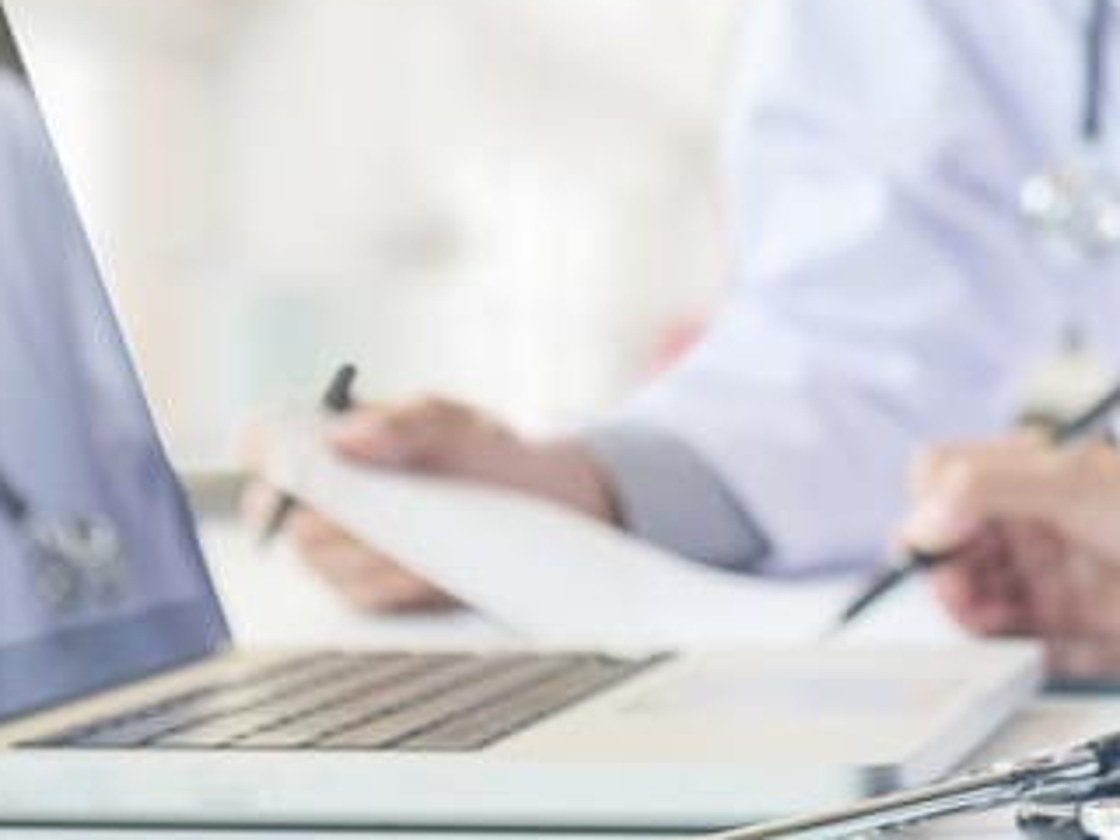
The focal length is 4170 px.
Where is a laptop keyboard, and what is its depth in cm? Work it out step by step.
Location: (365, 701)
Opposite edges: (22, 743), (659, 659)
Size in pixels = sqrt((659 - 22)^2 + (743 - 659)^2) = 643 px
Physical size: about 14.7 cm
Depth = focal length * physical size / size in pixels = 4170 * 14.7 / 643 = 95.3 cm
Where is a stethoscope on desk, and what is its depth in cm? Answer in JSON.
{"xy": [1100, 806], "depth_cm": 70.9}
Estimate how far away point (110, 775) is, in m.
0.864
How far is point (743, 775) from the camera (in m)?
0.832
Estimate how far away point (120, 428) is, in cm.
101.7
